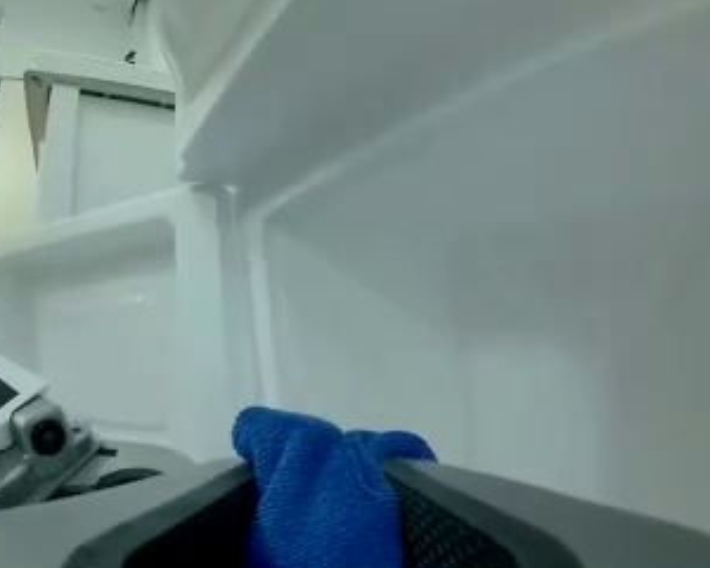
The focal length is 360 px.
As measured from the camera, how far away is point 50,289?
0.817 ft

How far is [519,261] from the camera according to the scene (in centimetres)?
25.0

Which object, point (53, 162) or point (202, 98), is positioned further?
point (53, 162)

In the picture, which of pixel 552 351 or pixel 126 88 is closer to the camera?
pixel 552 351

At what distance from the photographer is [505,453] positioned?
0.850 ft

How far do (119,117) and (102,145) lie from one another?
3.24 inches

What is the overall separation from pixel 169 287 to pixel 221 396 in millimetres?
94

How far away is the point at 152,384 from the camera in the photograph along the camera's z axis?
23.4 centimetres

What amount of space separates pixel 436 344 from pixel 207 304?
170mm

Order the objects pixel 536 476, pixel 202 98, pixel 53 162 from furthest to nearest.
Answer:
pixel 53 162 → pixel 536 476 → pixel 202 98

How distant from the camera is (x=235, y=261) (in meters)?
0.202

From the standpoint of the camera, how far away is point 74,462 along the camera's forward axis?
0.132 metres

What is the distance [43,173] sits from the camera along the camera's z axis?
46.8cm

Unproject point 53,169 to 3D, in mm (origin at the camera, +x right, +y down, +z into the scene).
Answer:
(-522, -207, 482)

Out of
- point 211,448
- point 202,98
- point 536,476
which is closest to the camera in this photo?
point 202,98

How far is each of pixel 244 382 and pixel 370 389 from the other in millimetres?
84

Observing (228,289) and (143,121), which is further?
(143,121)

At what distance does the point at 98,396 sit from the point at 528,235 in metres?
0.355

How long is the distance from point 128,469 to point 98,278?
0.165m

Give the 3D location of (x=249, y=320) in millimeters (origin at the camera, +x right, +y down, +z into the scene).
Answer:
(-61, 22, 202)

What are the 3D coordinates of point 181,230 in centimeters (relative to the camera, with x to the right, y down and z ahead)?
(-10.7, -3.4, 20.3)

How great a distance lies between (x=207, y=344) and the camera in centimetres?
19.5

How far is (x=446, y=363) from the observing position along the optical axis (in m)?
0.274
